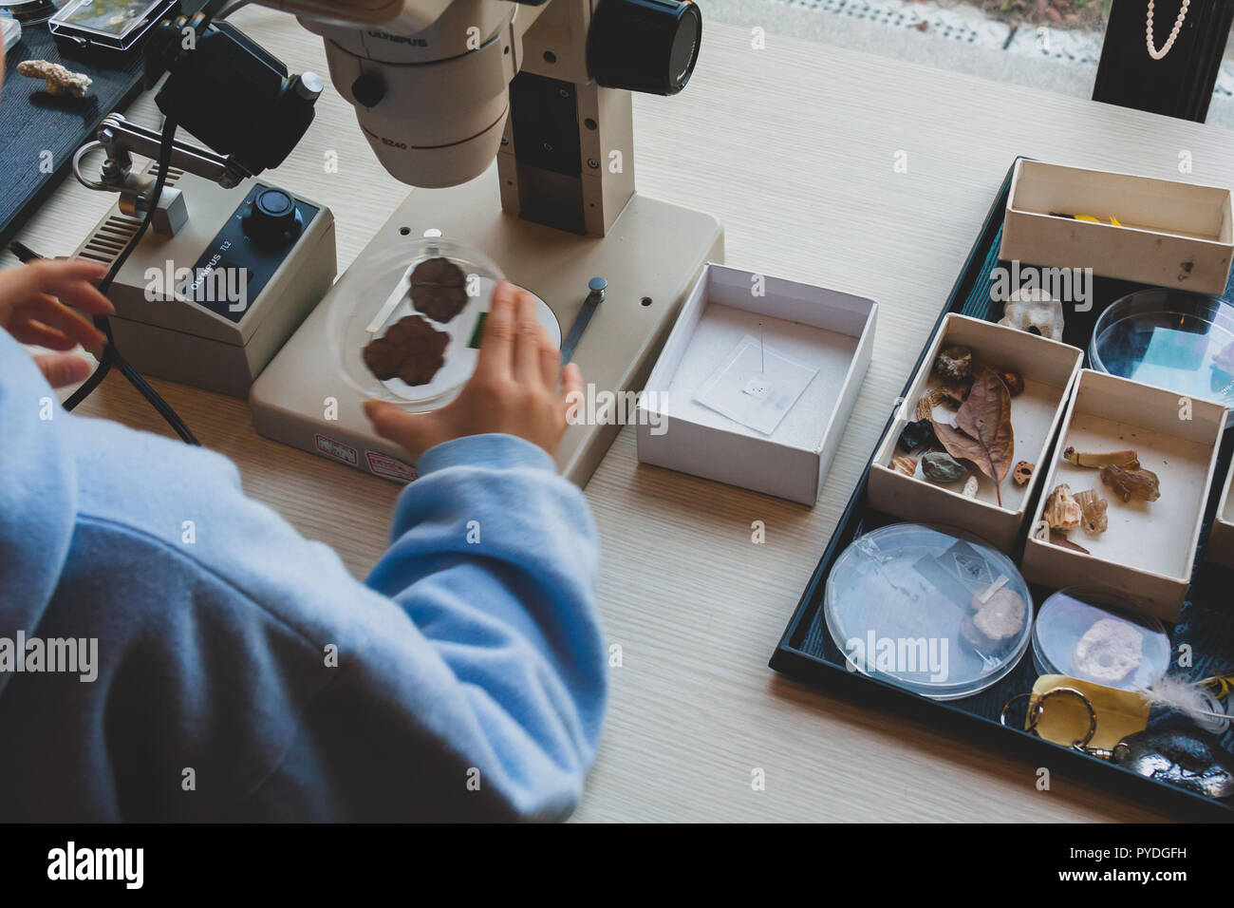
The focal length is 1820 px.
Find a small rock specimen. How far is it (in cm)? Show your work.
Pixel: (407, 351)
Edges: (364, 362), (449, 341)
Size in the image = sqrt((449 - 364)^2 + (362 - 341)^2) = 88 px
Actual size: about 4.8 cm
Depth = focal length * actual size / size in the image = 1820 * 4.8 / 88 = 99.3 cm
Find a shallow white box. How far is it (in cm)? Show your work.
Pixel: (1134, 525)
Edges: (1117, 590), (1151, 387)
Size in the image = sqrt((1151 - 1117)^2 + (590 - 387)^2) = 206 px
Actual size: about 10.8 cm
Depth = focal length * actual size / size in the image = 1820 * 10.8 / 206 = 95.4 cm
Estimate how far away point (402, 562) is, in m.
0.848
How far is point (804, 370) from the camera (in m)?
1.021
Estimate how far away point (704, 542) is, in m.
0.979
